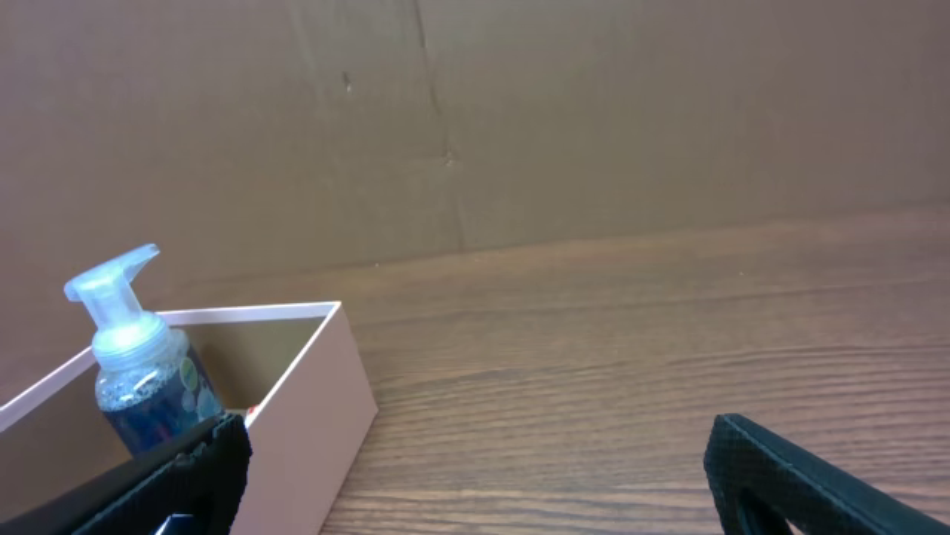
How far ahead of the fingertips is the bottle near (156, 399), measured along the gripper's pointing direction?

7 in

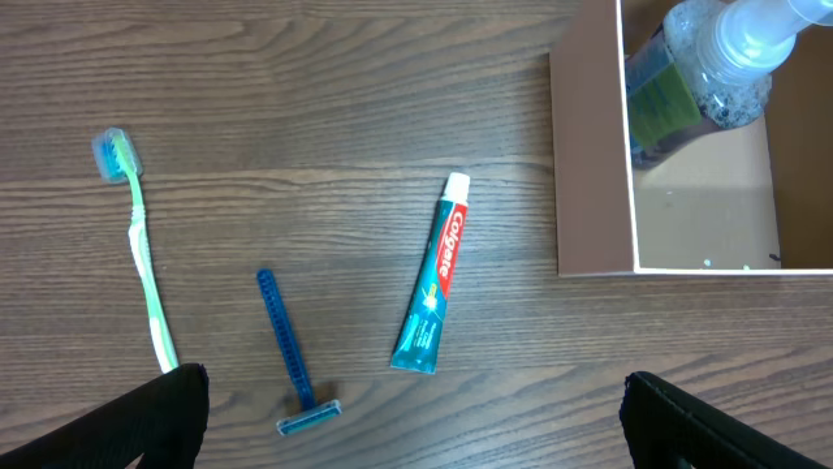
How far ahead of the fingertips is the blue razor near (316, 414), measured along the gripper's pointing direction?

5 in

